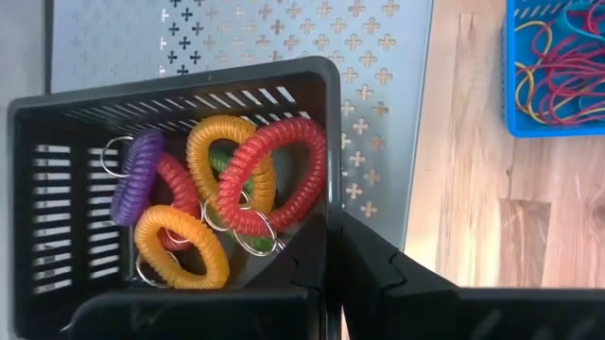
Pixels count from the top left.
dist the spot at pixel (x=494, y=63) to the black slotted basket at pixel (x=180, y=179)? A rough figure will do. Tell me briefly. It's about 276 mm.
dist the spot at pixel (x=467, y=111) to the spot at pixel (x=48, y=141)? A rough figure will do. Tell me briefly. It's about 306 mm.
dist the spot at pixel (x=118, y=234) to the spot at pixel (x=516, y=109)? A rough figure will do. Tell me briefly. It's about 322 mm.
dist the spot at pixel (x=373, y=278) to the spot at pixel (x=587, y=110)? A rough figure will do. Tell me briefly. It's about 288 mm.
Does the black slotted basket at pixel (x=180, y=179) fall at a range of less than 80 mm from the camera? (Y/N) N.
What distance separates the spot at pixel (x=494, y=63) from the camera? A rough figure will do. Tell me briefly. About 267 mm.
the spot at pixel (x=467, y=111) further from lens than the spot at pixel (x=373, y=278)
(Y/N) Y.
